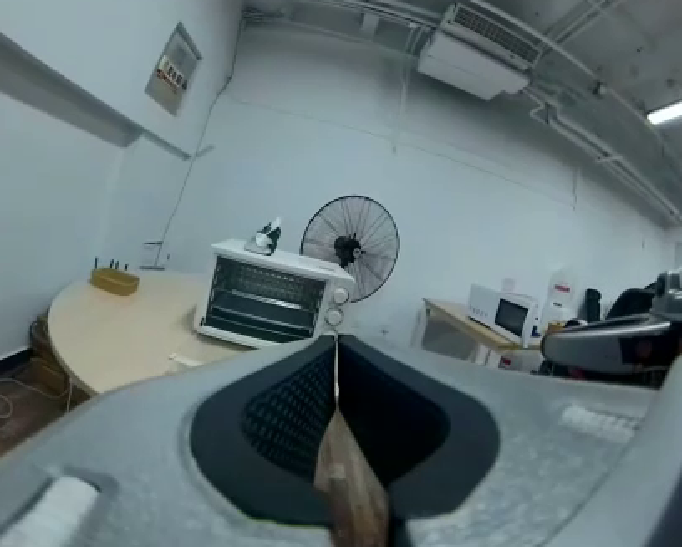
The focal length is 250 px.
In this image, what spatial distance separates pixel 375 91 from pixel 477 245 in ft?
6.15

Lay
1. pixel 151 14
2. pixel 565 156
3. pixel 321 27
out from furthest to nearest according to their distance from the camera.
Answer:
pixel 565 156 → pixel 321 27 → pixel 151 14

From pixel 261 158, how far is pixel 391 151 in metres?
1.22

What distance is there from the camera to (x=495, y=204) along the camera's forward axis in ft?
7.80

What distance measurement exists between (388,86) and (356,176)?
39.79 inches

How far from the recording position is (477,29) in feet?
4.06

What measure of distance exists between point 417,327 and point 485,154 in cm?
192.6

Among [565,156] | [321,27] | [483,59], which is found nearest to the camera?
[483,59]

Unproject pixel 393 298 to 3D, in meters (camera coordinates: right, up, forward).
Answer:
(0.491, -0.244, 2.397)

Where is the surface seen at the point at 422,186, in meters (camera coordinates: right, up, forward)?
(0.782, 0.806, 2.241)

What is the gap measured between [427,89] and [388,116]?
0.56m

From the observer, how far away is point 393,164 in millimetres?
2174

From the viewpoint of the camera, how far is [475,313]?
5.805 feet

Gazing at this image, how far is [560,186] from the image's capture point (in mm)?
2477

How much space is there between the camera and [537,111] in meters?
1.86

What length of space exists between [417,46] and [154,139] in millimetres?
2560

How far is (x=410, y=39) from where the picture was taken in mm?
1728

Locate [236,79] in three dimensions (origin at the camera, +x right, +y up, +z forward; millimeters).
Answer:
(-1027, 1810, 1849)

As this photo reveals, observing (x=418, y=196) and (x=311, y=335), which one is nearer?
(x=311, y=335)

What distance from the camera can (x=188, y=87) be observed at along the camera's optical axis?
1429 millimetres

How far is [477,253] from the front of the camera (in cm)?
243.8

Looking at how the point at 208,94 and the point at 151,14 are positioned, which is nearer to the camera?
the point at 151,14

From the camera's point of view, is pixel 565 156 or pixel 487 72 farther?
pixel 565 156
